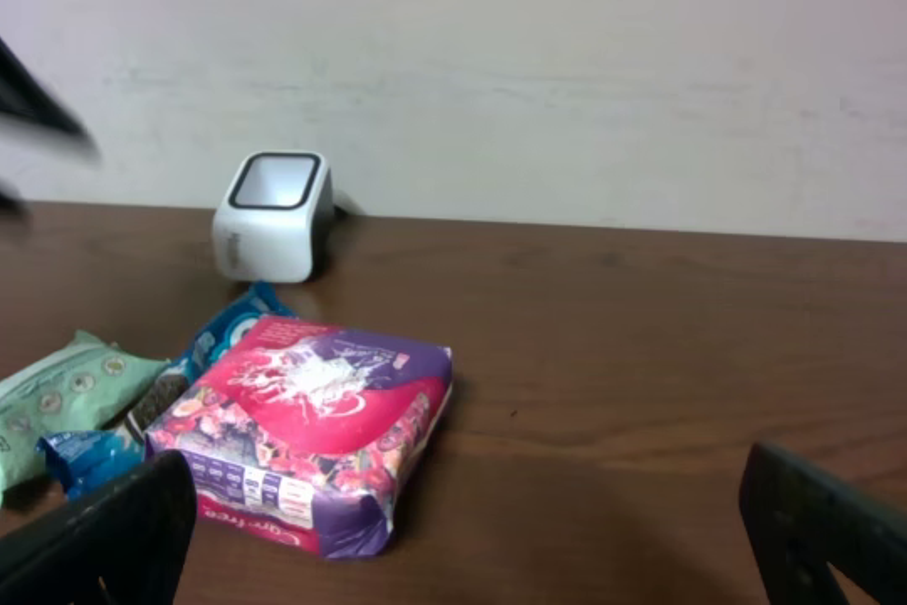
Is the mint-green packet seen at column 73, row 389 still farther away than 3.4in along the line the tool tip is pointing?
yes
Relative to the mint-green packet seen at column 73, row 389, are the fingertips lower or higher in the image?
lower
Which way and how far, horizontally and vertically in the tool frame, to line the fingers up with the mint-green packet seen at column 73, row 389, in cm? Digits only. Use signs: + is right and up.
[-22.5, -10.6]
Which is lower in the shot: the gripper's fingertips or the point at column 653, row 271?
the gripper's fingertips
